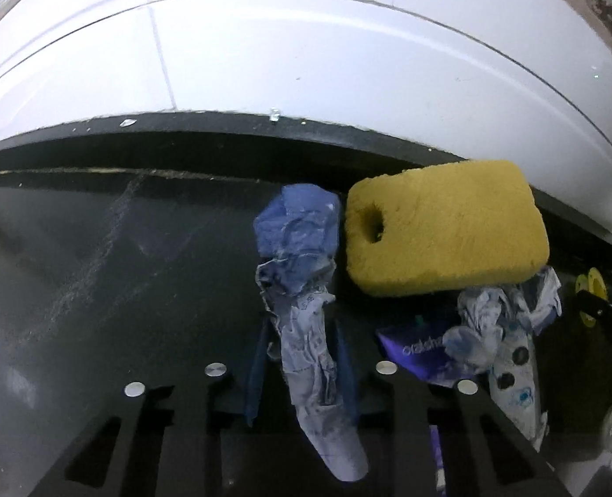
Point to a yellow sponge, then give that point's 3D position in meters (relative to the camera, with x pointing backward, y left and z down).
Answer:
(446,225), at (-0.111, -0.064, -0.010)

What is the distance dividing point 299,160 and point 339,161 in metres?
0.02

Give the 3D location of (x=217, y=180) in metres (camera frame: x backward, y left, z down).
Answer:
(-0.163, 0.056, -0.044)

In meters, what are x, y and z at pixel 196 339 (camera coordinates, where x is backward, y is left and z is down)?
(-0.122, 0.055, 0.045)

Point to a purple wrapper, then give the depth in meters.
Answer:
[411,353], 0.121 meters

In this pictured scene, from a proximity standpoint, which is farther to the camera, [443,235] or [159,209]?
[159,209]

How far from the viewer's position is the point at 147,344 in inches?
4.63

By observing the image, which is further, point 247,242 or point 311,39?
point 247,242

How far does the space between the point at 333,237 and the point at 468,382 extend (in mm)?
79

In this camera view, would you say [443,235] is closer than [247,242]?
Yes

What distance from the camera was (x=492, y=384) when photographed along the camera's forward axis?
115mm

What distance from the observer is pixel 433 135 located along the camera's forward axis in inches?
5.26

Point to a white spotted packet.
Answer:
[516,384]

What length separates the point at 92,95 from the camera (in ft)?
0.39

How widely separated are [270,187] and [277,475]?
0.16 meters

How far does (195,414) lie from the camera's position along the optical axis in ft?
0.19

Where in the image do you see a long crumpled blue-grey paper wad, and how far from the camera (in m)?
(301, 300), 0.111 m

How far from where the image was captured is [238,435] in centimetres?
10.4

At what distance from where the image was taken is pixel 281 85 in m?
0.12

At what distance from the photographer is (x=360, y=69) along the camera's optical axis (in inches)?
4.20

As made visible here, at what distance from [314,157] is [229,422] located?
131 mm
